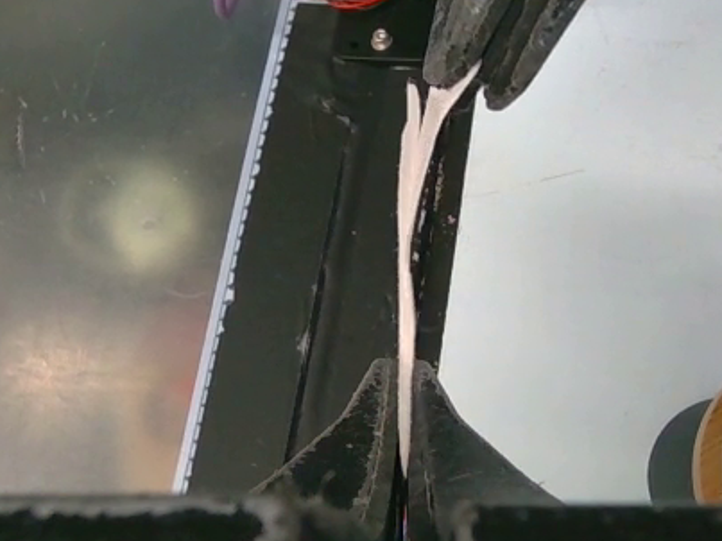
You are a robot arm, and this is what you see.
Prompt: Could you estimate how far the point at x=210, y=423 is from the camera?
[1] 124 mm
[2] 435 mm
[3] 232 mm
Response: [2]

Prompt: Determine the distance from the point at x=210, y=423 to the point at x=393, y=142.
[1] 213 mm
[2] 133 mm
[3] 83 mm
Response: [1]

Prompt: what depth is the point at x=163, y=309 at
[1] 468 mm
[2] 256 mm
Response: [1]

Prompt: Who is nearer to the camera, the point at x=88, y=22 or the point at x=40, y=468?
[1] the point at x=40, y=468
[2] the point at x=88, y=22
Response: [1]

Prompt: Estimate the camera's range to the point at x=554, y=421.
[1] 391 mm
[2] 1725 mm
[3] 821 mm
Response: [1]

